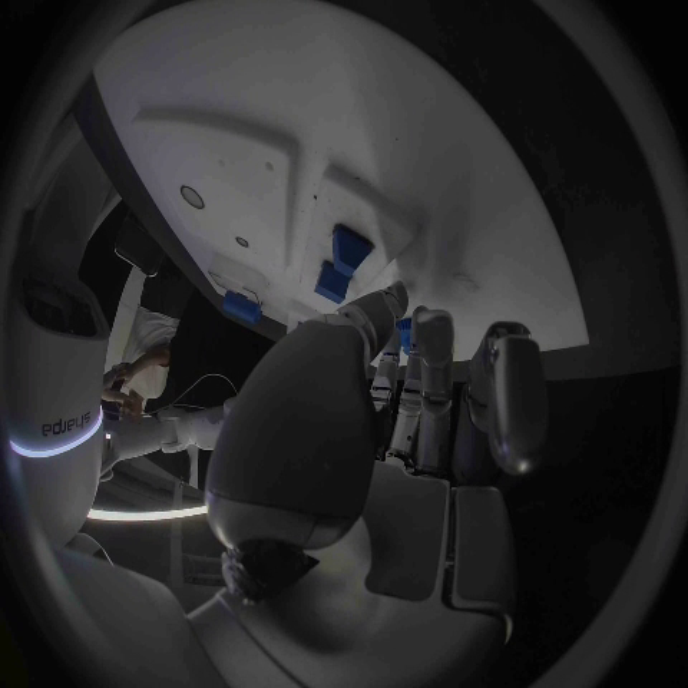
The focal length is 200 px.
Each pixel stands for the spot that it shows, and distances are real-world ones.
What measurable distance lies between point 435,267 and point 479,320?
0.06 metres

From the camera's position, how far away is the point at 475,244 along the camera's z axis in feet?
0.27

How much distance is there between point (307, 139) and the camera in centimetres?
6.6

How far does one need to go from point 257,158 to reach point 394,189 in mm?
67

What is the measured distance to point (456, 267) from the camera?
103 mm

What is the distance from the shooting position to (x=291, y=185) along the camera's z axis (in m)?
0.09

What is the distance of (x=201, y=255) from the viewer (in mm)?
207

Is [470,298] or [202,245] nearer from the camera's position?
[470,298]

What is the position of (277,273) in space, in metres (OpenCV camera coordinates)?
(-0.074, -0.061, 0.192)

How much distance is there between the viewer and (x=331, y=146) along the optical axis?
2.66 inches

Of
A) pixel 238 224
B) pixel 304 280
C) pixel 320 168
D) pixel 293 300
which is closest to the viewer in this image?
pixel 320 168

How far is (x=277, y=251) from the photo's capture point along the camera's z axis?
14.0 centimetres

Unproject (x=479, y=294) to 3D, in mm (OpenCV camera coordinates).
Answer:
(91, -28, 113)

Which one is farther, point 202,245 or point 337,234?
point 202,245

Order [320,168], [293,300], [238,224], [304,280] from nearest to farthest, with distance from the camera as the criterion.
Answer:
[320,168]
[238,224]
[304,280]
[293,300]

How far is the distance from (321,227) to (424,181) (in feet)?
0.20

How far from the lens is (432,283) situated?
125 millimetres

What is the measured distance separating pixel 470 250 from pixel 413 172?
0.156ft

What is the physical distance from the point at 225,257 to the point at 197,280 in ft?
0.85

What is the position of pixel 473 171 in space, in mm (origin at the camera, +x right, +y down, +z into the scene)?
(49, -54, 54)

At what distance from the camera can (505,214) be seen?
0.200 feet

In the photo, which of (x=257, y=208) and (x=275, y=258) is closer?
(x=257, y=208)

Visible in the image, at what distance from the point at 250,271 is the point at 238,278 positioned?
15 millimetres
